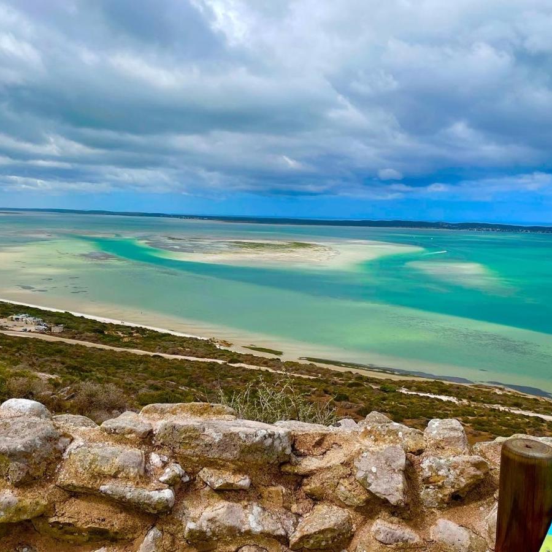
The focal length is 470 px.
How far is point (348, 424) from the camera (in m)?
5.941
